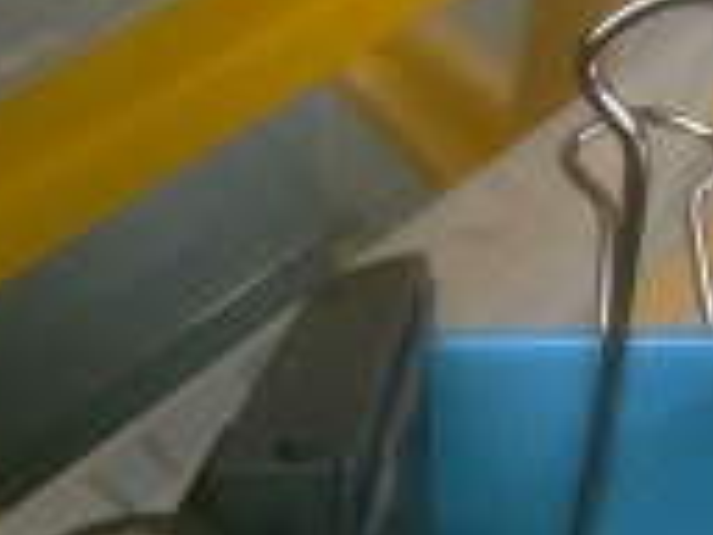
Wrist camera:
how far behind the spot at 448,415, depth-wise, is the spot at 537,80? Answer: Relative to the spot at 448,415, the spot at 537,80 is further back by 0.111 m.
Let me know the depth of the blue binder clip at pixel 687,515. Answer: In camera coordinates, the blue binder clip at pixel 687,515 has a depth of 0.085 m.
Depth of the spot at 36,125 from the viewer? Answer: In camera coordinates, the spot at 36,125 has a depth of 0.107 m.
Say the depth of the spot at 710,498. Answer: The spot at 710,498 has a depth from the camera of 0.084 m.
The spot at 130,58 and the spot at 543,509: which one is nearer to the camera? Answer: Of the spot at 130,58 and the spot at 543,509, the one in front from the camera's view is the spot at 543,509.
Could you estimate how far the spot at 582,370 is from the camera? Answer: The scene depth at the spot at 582,370 is 0.086 m.
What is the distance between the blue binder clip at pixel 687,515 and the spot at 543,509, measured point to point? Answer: The real-world distance between the blue binder clip at pixel 687,515 and the spot at 543,509 is approximately 0.010 m.
